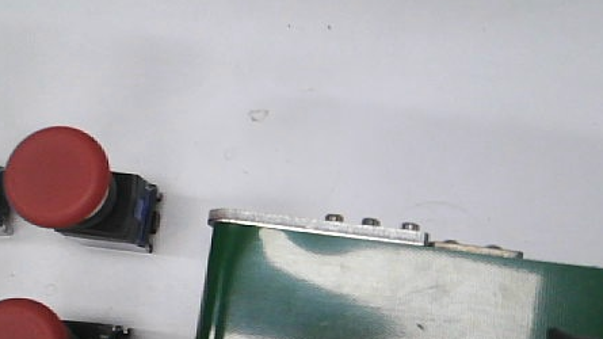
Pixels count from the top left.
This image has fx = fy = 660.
Which side of the red button at pixel 57,171 do I nudge, left or right, so it ends up closer to the middle of the image?
A) left
B) right
Answer:
A) left
If a spotlight crossed the photo starting at the left edge, would it light the red button at pixel 57,171 after or before lighting the centre?
A) before
B) after
Answer:
A) before
